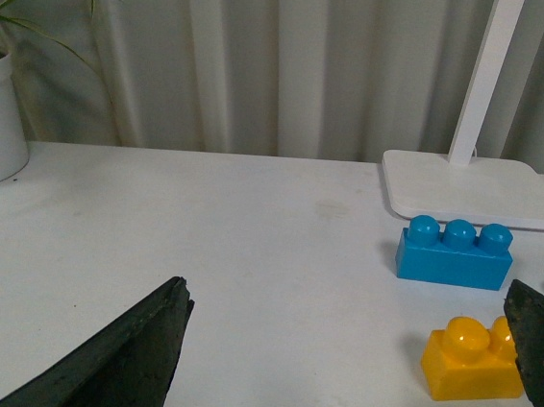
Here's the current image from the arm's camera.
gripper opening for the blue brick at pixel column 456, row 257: 2.5 in
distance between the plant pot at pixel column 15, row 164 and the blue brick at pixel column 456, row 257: 21.1 in
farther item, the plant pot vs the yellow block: The plant pot
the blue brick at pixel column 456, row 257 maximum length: 3.9 in
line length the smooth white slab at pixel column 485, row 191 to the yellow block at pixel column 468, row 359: 11.8 in
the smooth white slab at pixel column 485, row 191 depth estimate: 19.1 in
